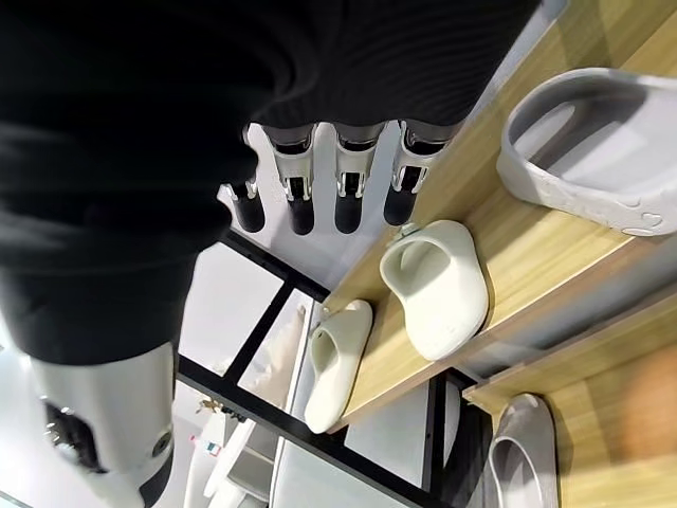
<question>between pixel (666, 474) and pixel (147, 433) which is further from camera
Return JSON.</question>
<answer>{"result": "pixel (666, 474)"}</answer>
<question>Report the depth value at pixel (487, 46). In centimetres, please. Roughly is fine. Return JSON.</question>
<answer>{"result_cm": 6}</answer>
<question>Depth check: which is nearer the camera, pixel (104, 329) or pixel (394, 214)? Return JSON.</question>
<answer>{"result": "pixel (104, 329)"}</answer>
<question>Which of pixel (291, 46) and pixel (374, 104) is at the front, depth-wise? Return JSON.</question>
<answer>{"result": "pixel (291, 46)"}</answer>
